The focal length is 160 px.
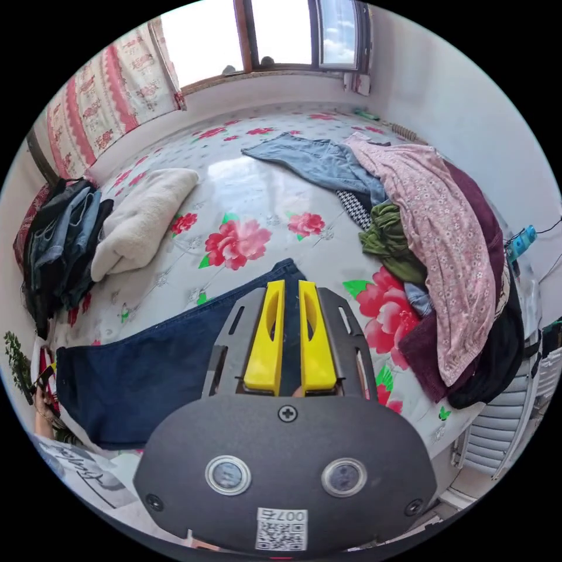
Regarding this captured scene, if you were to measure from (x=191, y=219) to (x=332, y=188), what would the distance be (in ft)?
1.33

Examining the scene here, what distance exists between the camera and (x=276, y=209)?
0.39m

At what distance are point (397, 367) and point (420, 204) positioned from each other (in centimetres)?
30.9

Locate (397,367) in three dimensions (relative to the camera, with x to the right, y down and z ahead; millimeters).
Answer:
(209, 146, 233)

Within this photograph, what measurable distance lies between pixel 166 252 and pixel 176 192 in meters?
0.18

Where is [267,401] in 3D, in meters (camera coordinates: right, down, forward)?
(-0.005, 0.039, 0.047)

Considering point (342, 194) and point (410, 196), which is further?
point (342, 194)

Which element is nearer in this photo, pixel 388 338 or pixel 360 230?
pixel 388 338

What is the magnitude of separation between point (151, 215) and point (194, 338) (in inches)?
12.51

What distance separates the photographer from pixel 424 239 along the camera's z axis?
0.23 metres

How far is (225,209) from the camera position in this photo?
0.40 m

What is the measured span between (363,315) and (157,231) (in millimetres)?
507

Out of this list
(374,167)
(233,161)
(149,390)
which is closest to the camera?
(149,390)

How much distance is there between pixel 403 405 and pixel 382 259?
0.30 m

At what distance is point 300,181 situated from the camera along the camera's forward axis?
436 millimetres

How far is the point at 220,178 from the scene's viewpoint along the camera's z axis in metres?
0.47

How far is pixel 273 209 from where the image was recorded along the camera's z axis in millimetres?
391

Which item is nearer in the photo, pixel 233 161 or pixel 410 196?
pixel 410 196

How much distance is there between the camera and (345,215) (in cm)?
37.3

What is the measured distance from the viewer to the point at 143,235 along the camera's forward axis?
0.962 ft

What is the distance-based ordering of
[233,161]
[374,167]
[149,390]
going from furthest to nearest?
[233,161] > [374,167] > [149,390]

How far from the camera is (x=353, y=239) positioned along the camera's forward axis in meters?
0.34

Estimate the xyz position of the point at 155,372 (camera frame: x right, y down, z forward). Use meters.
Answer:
(-0.261, 0.177, 0.251)
